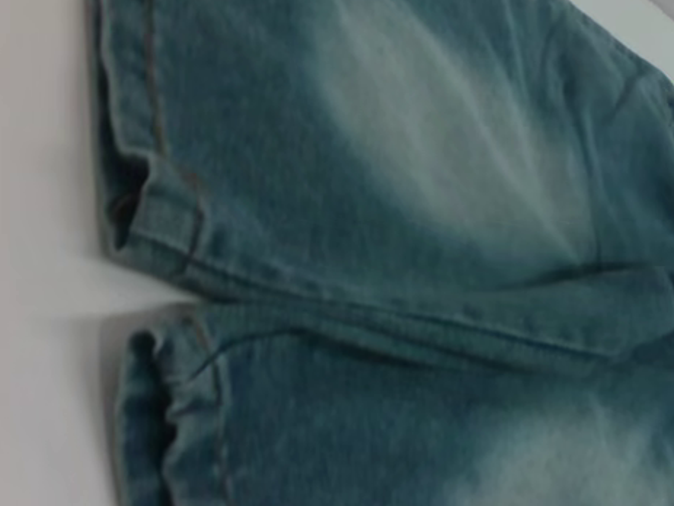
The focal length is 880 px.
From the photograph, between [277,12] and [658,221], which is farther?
[658,221]

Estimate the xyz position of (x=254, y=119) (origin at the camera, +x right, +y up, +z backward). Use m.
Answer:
(-0.023, 0.038, -0.254)

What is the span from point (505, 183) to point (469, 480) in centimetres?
13.4

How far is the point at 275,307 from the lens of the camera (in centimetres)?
22.1

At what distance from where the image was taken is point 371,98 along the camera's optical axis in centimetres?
30.5

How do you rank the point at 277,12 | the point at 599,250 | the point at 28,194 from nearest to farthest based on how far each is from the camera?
the point at 28,194 → the point at 277,12 → the point at 599,250

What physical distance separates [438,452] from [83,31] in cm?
14.9

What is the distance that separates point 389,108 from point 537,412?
11.8 cm

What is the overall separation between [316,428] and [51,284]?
73mm

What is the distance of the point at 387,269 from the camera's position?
0.277 m

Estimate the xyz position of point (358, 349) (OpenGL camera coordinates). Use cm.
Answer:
(0.6, -2.7, -24.8)

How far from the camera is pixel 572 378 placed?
32.7cm

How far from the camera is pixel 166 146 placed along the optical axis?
225 mm

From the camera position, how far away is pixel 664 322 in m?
0.337

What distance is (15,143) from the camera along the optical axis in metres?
0.200

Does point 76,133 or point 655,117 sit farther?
point 655,117

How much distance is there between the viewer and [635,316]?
0.319 m

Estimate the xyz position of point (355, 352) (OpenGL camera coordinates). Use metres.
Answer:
(0.005, -0.028, -0.246)

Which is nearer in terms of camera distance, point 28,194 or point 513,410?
point 28,194

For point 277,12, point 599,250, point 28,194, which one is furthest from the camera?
point 599,250

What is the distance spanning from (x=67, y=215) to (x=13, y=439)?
0.053 metres

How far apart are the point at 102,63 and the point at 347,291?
8.5 cm

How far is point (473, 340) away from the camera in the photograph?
257 mm
